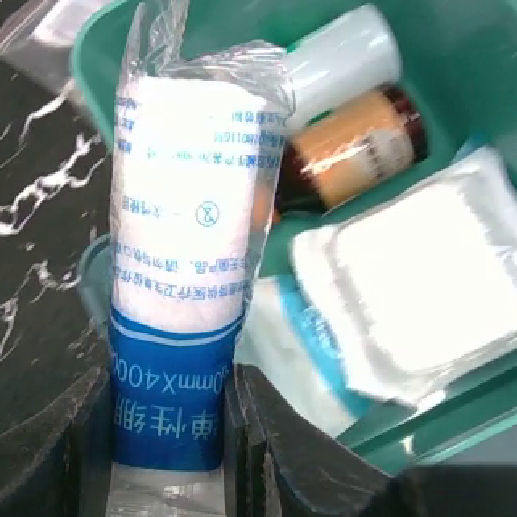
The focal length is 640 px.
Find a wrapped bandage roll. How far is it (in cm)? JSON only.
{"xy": [186, 216], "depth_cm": 11.7}
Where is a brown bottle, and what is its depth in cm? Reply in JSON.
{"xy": [351, 144], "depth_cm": 30.7}
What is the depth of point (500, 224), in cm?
28.1
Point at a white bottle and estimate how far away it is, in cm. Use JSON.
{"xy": [342, 50], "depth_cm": 31.6}
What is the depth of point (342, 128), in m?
0.31
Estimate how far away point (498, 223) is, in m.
0.28
